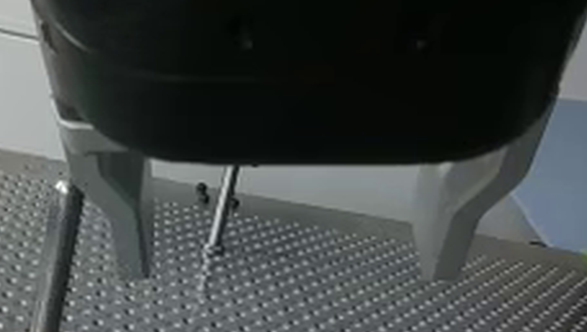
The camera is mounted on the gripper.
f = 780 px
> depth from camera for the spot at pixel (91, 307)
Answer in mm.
I'd estimate 504 mm.
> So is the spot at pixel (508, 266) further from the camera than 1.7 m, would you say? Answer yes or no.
no
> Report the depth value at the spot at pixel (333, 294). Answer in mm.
It's 626 mm away.
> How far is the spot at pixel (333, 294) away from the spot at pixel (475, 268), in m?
0.200 m
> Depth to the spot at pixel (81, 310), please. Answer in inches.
Its depth is about 19.6 in.
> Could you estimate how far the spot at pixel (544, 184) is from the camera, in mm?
Roughly 1095 mm.
